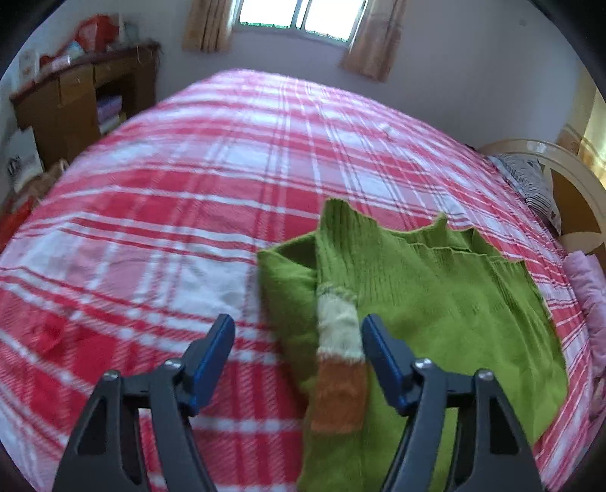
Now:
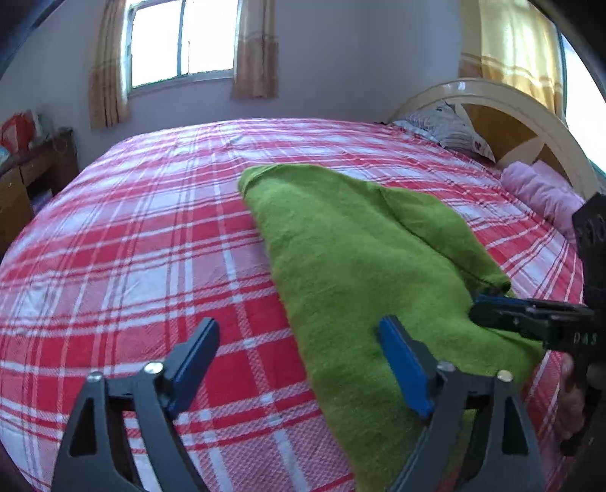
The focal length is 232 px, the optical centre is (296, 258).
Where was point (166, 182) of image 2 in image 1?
[346, 153]
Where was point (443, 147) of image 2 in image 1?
[528, 204]
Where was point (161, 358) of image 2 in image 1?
hidden
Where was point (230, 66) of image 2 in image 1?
[347, 37]
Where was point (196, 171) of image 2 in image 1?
[370, 153]
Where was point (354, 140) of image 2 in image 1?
[472, 172]
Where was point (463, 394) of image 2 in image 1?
on the gripper
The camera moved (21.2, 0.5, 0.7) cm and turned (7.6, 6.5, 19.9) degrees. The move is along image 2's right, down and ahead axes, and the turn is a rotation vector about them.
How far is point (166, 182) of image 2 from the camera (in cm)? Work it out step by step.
Same point in image 1: (346, 153)
Lens distortion: too large to triangulate
Depth by eye: about 34.1 cm
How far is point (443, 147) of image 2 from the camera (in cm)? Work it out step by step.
Same point in image 1: (528, 204)
Lens distortion: too large to triangulate
Depth by eye: about 82.7 cm
